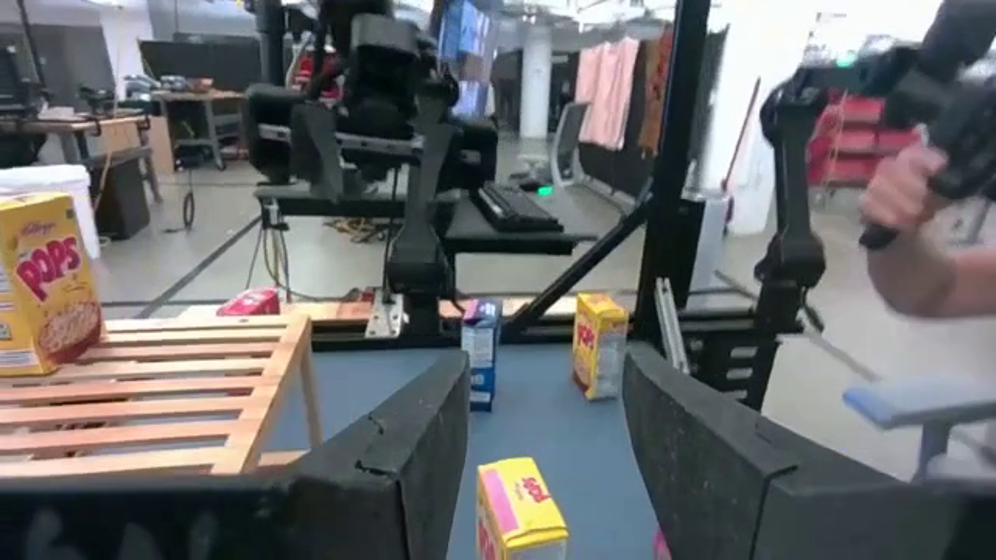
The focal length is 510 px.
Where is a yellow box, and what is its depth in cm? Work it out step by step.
Pixel: (50, 302)
Edges: (51, 193), (51, 372)
Size in the image = 372 - 193 = 179 px
Actual size ≈ 13.1 cm
Depth = focal length · actual size / size in the image = 510 · 13.1 / 179 = 37.3 cm
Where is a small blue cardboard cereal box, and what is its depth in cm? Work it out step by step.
Pixel: (483, 318)
Edges: (473, 410), (483, 300)
Size in the image = √((483 - 473)² + (410 - 300)²) = 110 px
Actual size ≈ 13.6 cm
Depth = focal length · actual size / size in the image = 510 · 13.6 / 110 = 63.1 cm
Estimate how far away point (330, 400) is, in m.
0.63
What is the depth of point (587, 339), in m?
0.66
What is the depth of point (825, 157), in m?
5.12
